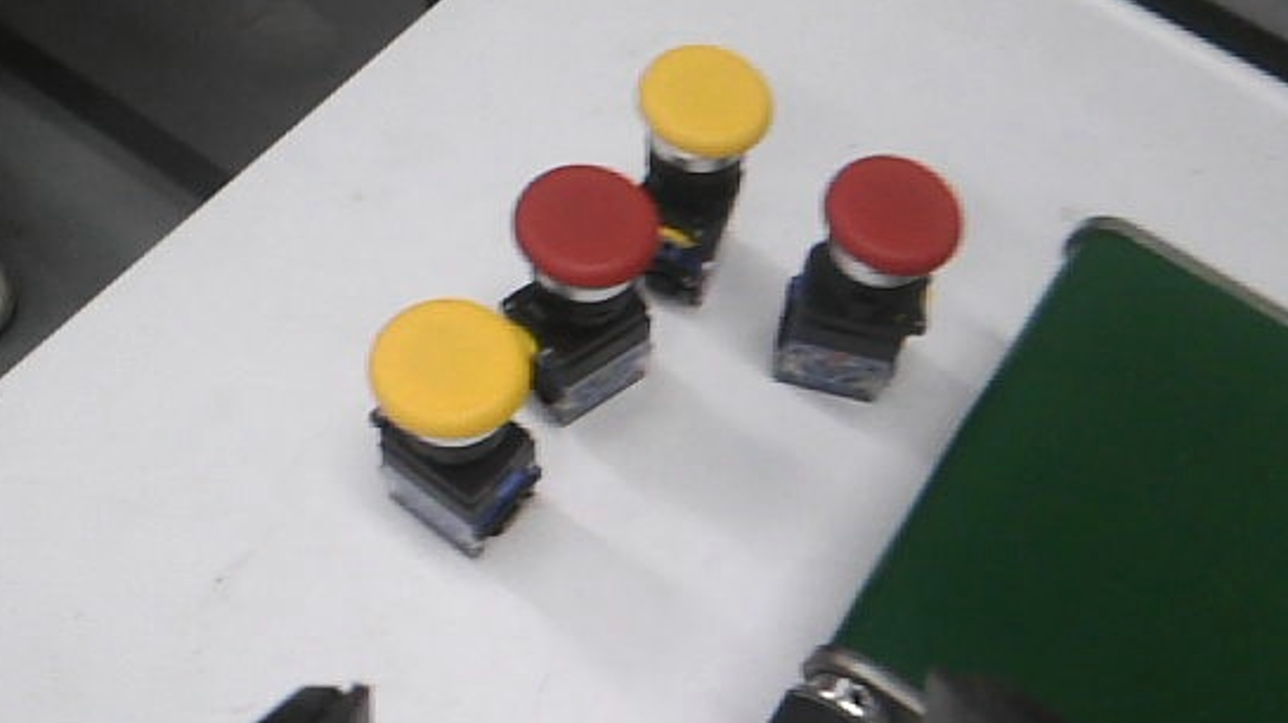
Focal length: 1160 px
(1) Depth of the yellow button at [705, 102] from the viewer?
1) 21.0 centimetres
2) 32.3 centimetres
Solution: 2) 32.3 centimetres
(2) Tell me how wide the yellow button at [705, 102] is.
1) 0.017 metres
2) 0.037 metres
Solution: 2) 0.037 metres
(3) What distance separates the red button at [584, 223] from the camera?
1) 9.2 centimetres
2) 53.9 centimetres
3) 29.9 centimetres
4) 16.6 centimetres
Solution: 3) 29.9 centimetres
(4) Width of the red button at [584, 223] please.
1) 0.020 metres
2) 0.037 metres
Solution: 2) 0.037 metres
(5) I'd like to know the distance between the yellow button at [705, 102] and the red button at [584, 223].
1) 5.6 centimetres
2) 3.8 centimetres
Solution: 1) 5.6 centimetres
